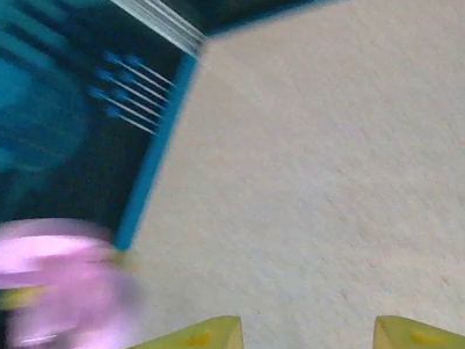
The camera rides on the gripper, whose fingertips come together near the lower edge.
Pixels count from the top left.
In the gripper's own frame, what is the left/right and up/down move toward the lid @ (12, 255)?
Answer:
4.6 inches to the left / 1.5 inches down
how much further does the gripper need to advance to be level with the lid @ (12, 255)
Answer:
3.0 inches
